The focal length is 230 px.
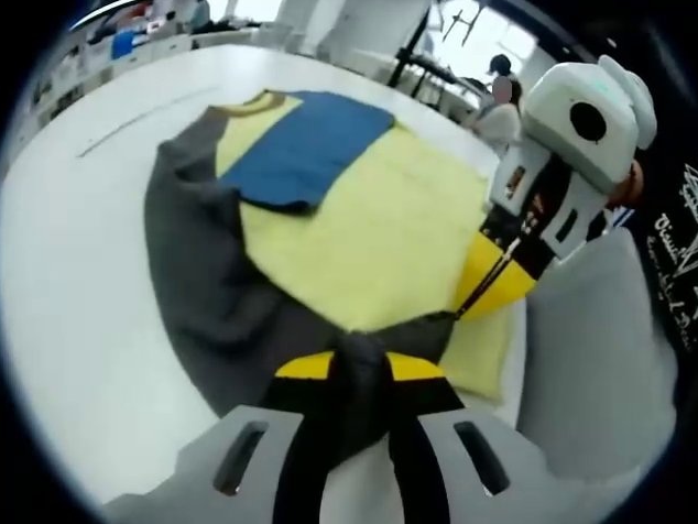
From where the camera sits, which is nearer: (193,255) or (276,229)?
(193,255)

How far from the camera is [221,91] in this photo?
274 millimetres

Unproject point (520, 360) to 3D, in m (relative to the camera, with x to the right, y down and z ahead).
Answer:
(0.155, 0.091, 0.157)

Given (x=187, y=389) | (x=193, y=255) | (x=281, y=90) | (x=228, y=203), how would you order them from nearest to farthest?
(x=187, y=389), (x=193, y=255), (x=228, y=203), (x=281, y=90)

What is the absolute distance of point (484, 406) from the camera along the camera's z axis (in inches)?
4.79

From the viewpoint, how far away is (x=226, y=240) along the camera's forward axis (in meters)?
0.130

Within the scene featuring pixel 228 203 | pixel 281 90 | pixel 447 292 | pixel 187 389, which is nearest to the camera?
pixel 187 389

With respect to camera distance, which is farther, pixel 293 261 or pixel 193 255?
pixel 293 261

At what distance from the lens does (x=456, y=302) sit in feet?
0.398

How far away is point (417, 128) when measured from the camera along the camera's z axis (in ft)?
1.258

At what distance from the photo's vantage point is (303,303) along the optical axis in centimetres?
13.4

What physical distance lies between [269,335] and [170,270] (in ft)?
0.236

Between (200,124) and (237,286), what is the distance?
225mm

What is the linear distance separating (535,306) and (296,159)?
306 millimetres

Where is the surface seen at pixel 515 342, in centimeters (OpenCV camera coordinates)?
(15.3, 7.6, 16.7)

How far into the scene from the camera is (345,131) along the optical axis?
265 mm

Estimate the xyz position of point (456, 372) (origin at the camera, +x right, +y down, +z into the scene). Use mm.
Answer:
(71, 74, 132)

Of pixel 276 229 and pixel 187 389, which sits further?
pixel 276 229

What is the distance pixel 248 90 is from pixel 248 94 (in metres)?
0.020

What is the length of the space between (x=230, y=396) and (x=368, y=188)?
0.200 m

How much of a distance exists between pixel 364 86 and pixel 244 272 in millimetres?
584

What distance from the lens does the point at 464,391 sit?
12.6 cm

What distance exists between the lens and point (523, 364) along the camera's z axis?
15.5 cm
